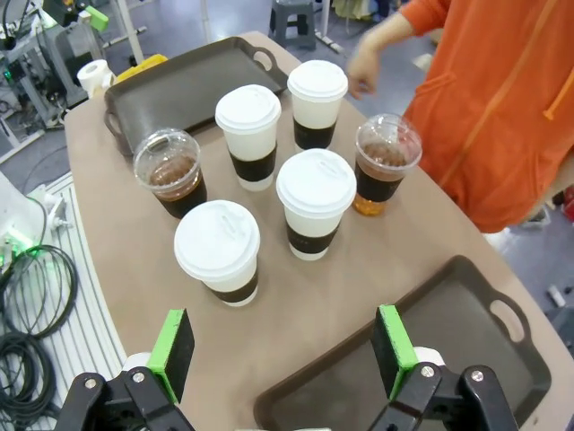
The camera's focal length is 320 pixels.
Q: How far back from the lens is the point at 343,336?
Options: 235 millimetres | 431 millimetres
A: 431 millimetres
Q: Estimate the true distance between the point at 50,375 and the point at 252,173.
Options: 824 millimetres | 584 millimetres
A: 584 millimetres
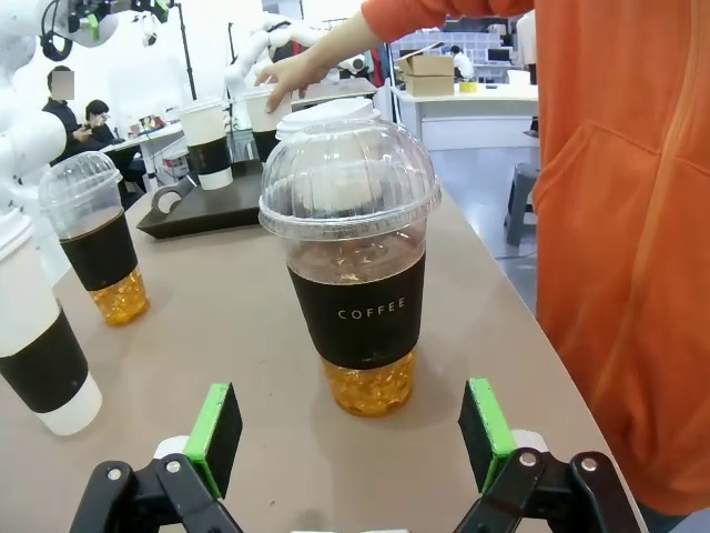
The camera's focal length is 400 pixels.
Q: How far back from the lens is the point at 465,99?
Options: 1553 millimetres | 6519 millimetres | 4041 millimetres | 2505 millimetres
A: 1553 millimetres
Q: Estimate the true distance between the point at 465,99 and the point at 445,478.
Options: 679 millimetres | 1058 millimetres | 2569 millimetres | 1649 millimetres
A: 1649 millimetres
